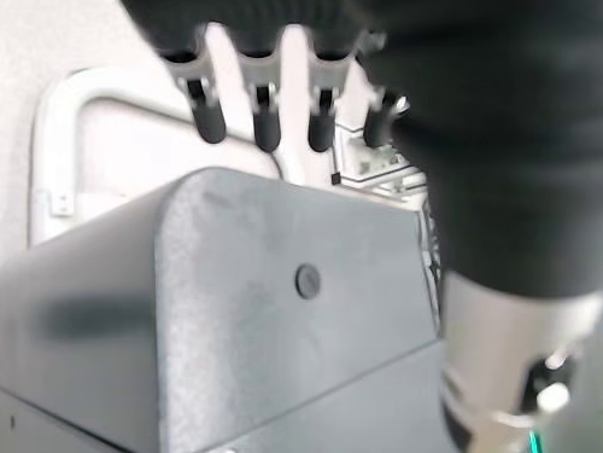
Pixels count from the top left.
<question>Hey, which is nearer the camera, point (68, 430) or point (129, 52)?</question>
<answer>Point (68, 430)</answer>
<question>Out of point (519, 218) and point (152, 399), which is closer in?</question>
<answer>Point (519, 218)</answer>
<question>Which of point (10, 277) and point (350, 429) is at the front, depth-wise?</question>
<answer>Point (350, 429)</answer>
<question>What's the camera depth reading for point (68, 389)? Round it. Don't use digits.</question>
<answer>Twenty-three centimetres</answer>
